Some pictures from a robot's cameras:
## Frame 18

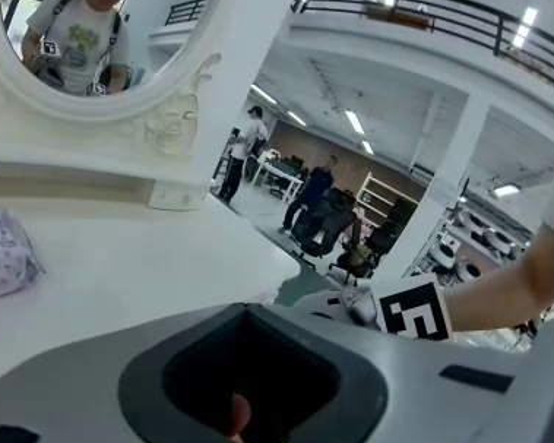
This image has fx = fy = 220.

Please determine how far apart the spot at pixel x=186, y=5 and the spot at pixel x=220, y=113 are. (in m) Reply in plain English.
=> A string stretched from the spot at pixel x=186, y=5 to the spot at pixel x=220, y=113 would measure 5.11 meters.
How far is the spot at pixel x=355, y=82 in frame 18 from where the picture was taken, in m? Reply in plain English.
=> The range from the camera to the spot at pixel x=355, y=82 in frame 18 is 3.19 meters.
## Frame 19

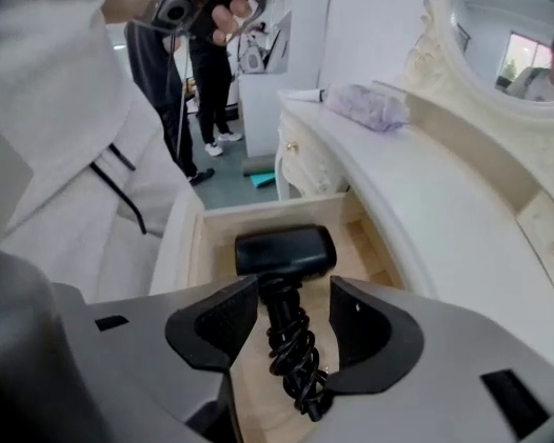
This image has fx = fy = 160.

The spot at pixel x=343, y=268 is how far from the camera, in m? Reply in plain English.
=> The spot at pixel x=343, y=268 lies at roughly 0.24 meters from the camera.
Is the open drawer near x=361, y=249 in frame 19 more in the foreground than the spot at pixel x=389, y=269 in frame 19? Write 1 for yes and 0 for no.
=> 0
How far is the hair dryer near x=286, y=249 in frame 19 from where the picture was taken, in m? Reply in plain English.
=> The z-distance from the camera to the hair dryer near x=286, y=249 in frame 19 is 0.19 meters.
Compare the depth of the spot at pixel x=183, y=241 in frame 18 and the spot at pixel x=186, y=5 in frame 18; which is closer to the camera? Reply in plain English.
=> Between the spot at pixel x=186, y=5 in frame 18 and the spot at pixel x=183, y=241 in frame 18, the nearer to the camera turns out to be the spot at pixel x=183, y=241 in frame 18.
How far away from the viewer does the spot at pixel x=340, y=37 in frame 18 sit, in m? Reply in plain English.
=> The spot at pixel x=340, y=37 in frame 18 lies at roughly 2.26 meters from the camera.
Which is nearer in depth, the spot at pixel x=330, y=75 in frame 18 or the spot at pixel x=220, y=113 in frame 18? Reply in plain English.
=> The nearer to the camera, of the spot at pixel x=330, y=75 in frame 18 and the spot at pixel x=220, y=113 in frame 18, is the spot at pixel x=220, y=113 in frame 18.
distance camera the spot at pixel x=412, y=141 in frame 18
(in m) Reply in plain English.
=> Looking through the camera, the spot at pixel x=412, y=141 in frame 18 is about 4.05 meters away.
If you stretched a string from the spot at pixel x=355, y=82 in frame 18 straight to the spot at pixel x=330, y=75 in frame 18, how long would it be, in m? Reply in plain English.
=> As the crow flies, the spot at pixel x=355, y=82 in frame 18 to the spot at pixel x=330, y=75 in frame 18 is 0.48 meters.
